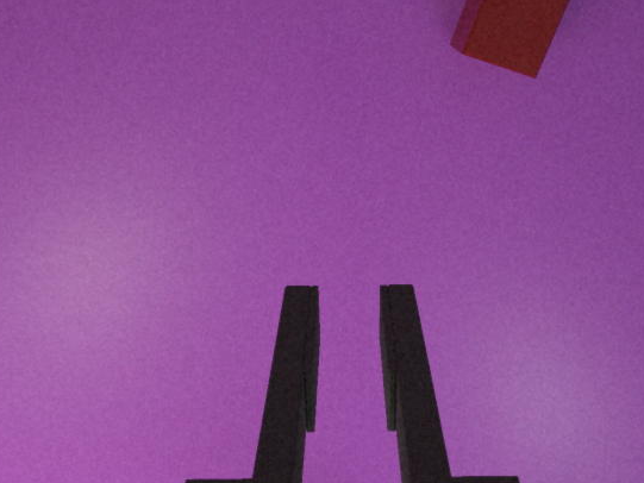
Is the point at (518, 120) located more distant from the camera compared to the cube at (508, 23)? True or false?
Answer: true
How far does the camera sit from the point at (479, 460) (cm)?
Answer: Estimated at 40.1 centimetres.
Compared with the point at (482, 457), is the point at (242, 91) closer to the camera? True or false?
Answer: true
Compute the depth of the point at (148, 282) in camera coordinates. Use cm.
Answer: Somewhere near 35.1 centimetres.
